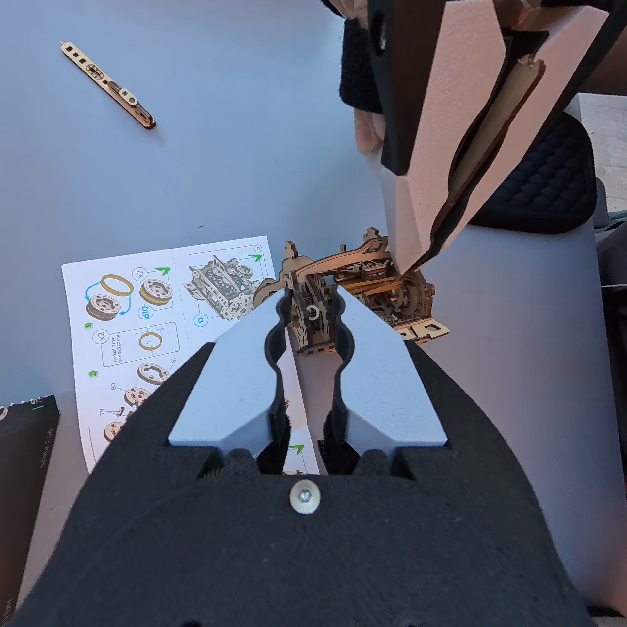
Question: Does the wooden gear model at 373,295 or the grey table at 237,152 sit farther from the camera?
Answer: The grey table.

Question: How far is the loose slotted wooden strip at 108,85 from where the picture was taken? Round it.
Answer: 19 cm.

Question: From the black box at 24,458, how far is the printed instruction sheet at 136,305? Round it.
Answer: 10 cm.

